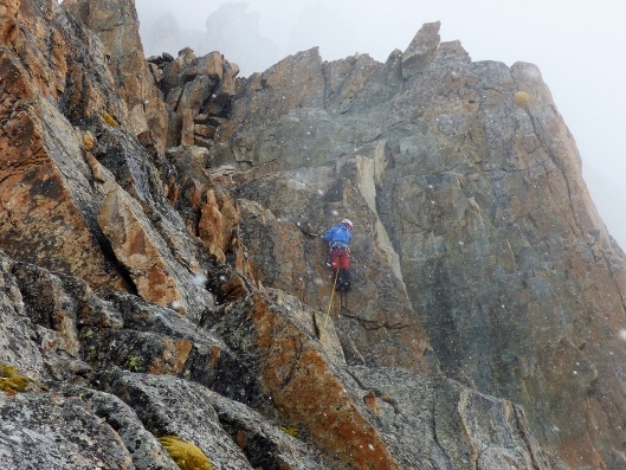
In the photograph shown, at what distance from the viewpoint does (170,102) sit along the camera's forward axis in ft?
197

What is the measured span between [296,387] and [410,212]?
111 ft

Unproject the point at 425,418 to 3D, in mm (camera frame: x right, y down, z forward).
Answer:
(4462, 7280, 27119)

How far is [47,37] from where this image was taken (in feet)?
95.0

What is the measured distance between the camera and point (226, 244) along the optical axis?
1368 inches

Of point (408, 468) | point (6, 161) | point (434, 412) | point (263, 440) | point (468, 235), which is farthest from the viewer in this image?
point (468, 235)

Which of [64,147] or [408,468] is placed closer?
[408,468]

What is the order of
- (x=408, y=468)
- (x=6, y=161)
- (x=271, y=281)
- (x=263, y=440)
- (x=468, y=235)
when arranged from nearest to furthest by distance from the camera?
(x=263, y=440)
(x=408, y=468)
(x=6, y=161)
(x=271, y=281)
(x=468, y=235)

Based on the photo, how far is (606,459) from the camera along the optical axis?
42016mm

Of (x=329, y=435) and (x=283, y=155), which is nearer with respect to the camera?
(x=329, y=435)

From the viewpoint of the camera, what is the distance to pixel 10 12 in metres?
25.8

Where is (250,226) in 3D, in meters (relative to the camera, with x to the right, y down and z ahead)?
(-3.87, -0.49, 42.60)

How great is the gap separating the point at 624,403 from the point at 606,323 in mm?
5165

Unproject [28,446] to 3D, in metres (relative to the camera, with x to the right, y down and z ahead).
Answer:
(-4.08, 3.04, 9.72)

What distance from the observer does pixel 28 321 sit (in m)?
15.5

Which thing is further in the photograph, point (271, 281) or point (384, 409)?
point (271, 281)

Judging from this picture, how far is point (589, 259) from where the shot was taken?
46847mm

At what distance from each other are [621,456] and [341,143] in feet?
98.0

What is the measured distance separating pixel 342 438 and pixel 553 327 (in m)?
31.9

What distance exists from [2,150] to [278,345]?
11.1 metres

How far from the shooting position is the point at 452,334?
154ft

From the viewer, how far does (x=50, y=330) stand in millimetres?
15878

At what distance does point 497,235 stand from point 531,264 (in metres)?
3.20
